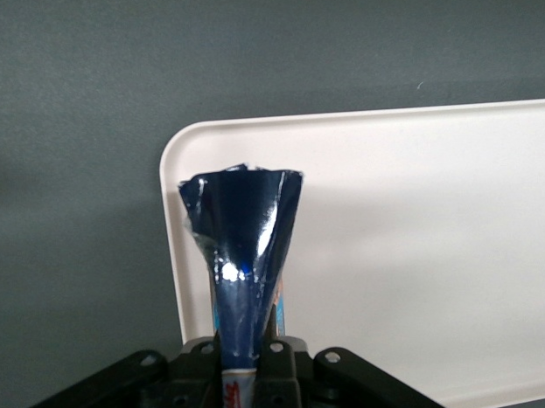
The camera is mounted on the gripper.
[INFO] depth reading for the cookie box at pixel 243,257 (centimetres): 11.6
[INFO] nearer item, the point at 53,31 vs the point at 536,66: point at 53,31
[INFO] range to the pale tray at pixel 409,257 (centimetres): 26.3
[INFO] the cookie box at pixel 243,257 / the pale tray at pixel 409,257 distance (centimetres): 18.9
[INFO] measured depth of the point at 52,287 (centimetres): 23.4
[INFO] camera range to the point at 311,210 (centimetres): 24.7
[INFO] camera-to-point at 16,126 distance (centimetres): 21.7
